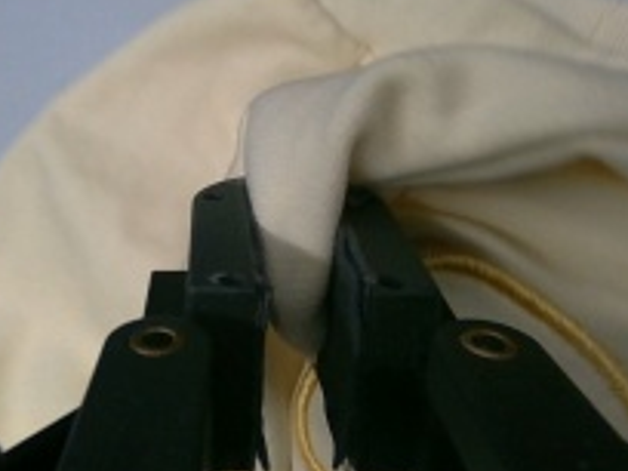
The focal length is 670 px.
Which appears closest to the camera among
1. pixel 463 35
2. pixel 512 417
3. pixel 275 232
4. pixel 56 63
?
pixel 512 417

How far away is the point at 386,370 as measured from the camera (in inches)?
3.17

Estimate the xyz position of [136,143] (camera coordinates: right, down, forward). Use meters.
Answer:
(-0.055, -0.029, 0.202)

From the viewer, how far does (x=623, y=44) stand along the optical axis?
0.182 metres

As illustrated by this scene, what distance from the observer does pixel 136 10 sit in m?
0.268

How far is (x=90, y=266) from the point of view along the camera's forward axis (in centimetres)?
19.3

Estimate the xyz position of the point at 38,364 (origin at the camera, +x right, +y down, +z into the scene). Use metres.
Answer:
(-0.085, 0.040, 0.200)

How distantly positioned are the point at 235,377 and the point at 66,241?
136 mm

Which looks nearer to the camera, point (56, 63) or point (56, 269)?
point (56, 269)

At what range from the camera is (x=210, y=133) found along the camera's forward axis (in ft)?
0.660

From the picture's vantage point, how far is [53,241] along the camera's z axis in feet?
0.652

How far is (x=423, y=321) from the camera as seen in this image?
0.079 metres

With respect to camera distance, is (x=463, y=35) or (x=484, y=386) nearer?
(x=484, y=386)

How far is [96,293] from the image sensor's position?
19.2cm

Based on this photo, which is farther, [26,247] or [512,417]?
[26,247]

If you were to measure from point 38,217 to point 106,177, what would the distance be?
27mm

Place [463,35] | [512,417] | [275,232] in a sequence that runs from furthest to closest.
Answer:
[463,35], [275,232], [512,417]

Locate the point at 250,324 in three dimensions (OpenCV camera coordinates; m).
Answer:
(-0.008, 0.010, 0.079)

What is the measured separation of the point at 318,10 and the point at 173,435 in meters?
0.152

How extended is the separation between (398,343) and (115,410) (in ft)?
0.112

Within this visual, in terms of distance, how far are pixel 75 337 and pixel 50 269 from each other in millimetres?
23

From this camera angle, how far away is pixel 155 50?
0.200m
